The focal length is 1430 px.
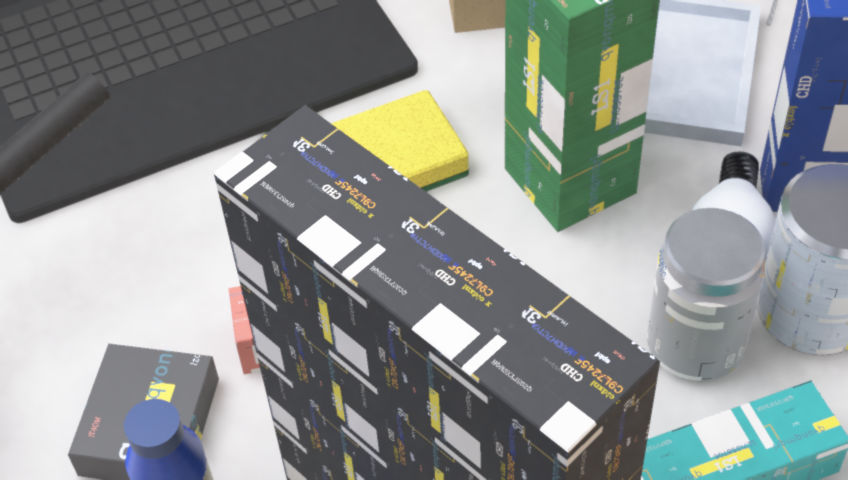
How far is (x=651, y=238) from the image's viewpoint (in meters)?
0.99

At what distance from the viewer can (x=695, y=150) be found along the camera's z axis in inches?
40.77

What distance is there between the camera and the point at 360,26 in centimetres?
111.2

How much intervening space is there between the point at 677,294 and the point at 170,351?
1.050 ft

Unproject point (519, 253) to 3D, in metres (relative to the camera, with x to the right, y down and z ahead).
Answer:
(0.066, 0.009, 0.985)

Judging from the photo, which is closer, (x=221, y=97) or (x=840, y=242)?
(x=840, y=242)

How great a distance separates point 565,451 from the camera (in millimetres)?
546

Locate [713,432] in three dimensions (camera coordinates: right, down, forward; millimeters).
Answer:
(171, 114, 847)

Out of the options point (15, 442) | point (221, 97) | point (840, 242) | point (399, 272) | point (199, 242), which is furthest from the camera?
point (221, 97)

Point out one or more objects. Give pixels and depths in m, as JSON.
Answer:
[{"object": "box", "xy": [133, 385], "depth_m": 0.897}]

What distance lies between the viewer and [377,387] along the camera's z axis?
2.140 ft

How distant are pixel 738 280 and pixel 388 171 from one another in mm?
287

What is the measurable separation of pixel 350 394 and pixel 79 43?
537 mm

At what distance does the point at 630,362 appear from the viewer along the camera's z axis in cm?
56.7

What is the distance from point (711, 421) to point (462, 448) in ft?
0.91

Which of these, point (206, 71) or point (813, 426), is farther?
point (206, 71)

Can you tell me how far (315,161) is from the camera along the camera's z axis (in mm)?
639

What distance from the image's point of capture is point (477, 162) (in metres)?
1.04
